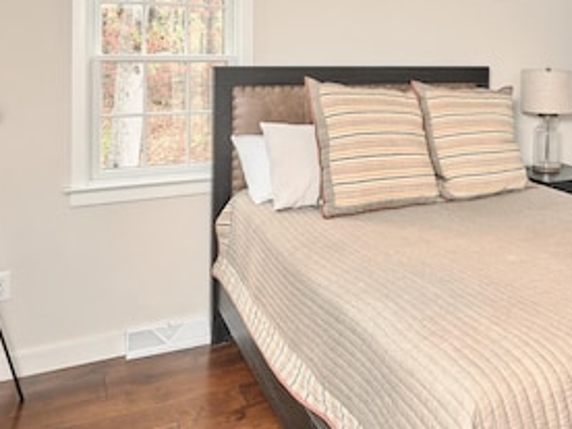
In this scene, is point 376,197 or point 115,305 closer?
point 376,197

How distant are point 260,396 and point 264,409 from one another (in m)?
0.10

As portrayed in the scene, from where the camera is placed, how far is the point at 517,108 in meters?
3.85

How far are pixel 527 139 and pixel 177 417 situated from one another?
104 inches

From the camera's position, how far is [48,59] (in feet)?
9.66

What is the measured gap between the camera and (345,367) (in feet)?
5.49

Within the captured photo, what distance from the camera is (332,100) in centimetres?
281

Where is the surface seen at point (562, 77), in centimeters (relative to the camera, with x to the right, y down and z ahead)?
(167, -82, 351)

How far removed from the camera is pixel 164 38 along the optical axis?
10.4 ft

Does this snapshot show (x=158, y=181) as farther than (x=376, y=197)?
Yes

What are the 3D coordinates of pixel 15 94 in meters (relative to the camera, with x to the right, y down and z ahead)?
(-1.16, -0.54, 2.92)

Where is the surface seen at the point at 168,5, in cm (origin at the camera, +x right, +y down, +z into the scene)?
(-57, -104, 312)

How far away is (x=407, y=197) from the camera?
2748 mm

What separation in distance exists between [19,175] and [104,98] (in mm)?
499

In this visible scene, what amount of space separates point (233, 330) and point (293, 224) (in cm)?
65

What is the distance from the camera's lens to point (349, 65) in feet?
11.1

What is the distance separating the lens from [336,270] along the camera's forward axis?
6.58 feet

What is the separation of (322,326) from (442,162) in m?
1.34

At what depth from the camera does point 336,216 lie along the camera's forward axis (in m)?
2.63

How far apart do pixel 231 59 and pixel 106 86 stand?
602 millimetres
